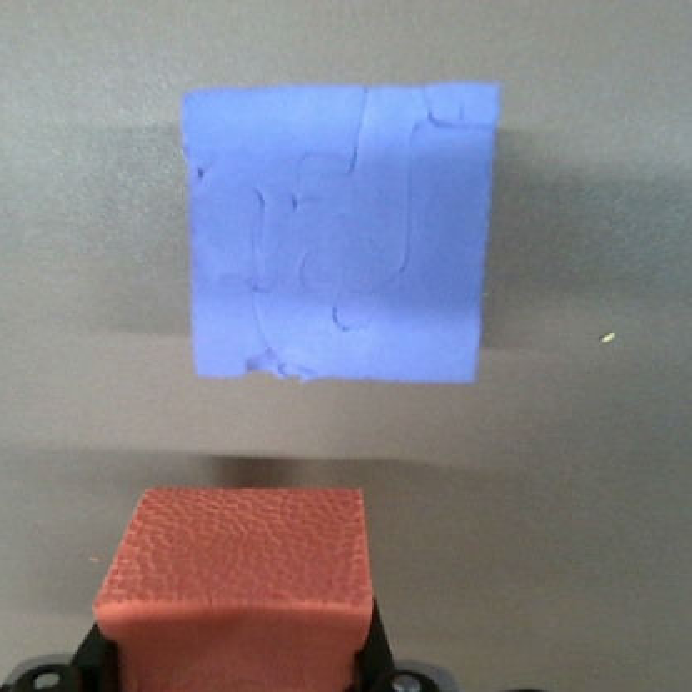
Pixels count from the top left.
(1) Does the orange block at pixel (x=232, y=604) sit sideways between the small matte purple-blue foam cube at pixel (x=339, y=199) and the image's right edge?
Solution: no
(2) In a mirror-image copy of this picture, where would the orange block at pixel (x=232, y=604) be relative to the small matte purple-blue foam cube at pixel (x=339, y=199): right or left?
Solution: right
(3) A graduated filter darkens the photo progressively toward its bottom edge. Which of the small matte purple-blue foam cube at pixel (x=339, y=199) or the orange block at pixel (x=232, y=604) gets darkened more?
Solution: the orange block
